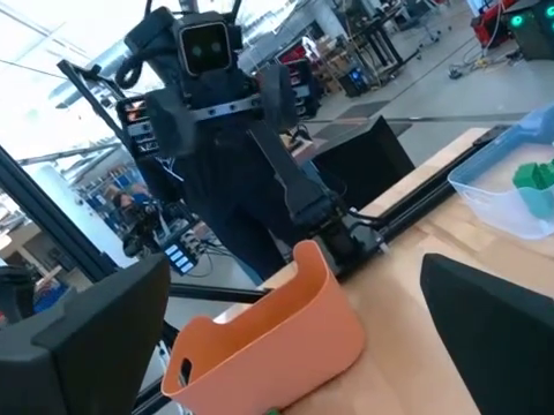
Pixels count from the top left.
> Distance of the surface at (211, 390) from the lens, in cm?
45.4
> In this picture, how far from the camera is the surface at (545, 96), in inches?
98.4
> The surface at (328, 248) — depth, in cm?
69.3
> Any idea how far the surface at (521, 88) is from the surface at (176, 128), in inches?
127.5
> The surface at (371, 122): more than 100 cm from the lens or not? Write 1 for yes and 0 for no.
1
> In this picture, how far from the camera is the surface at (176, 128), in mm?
334
